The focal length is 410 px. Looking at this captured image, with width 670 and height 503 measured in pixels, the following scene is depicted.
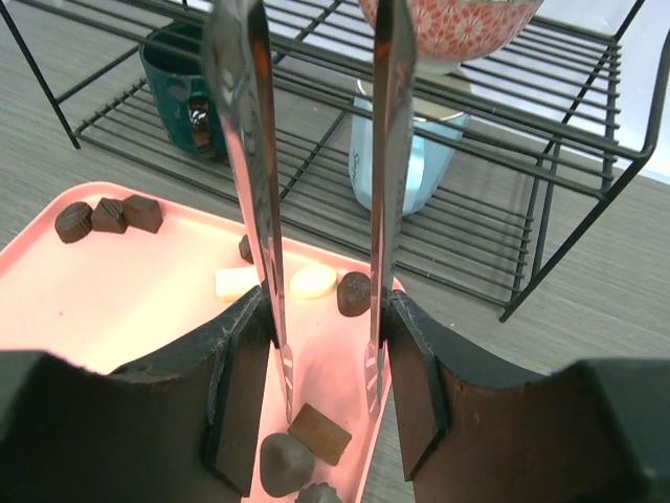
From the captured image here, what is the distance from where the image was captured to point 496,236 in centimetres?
36.4

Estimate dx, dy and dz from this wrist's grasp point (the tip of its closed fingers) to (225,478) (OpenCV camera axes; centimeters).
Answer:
(-2.1, 3.1, -6.2)

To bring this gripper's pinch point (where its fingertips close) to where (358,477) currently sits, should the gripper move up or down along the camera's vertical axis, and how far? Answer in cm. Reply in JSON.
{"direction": "down", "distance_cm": 11.6}

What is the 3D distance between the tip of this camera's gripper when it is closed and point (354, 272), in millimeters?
166

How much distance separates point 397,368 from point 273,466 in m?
0.147

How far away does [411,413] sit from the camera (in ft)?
0.335

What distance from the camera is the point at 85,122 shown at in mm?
390

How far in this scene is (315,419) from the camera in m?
0.251

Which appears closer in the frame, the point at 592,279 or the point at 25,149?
the point at 592,279

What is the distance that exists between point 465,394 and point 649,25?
46.8 cm

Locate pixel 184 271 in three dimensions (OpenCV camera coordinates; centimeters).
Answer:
(-11.9, 1.6, 32.1)

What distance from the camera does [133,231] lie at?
0.340 m

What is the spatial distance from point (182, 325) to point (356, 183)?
0.558 feet

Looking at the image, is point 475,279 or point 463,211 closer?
point 475,279

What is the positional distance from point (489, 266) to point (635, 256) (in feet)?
0.479

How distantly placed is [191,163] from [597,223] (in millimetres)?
390

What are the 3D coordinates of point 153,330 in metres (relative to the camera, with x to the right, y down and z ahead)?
(-0.131, 0.057, 0.292)

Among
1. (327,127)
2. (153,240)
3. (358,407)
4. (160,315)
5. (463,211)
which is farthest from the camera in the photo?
(327,127)

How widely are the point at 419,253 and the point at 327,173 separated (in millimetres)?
120

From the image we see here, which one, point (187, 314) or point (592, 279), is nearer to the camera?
point (187, 314)

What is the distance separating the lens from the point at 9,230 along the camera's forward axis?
33.5cm

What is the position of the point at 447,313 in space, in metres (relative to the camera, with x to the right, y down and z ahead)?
(0.086, 0.049, 0.319)

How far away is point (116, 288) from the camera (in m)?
0.308

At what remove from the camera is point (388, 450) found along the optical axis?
25.9 centimetres

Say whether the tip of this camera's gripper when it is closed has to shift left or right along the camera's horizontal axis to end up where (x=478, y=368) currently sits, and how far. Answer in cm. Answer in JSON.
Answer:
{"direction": "right", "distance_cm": 3.0}

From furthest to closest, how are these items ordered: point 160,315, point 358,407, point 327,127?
point 327,127 > point 160,315 > point 358,407

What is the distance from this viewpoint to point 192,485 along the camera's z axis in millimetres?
74
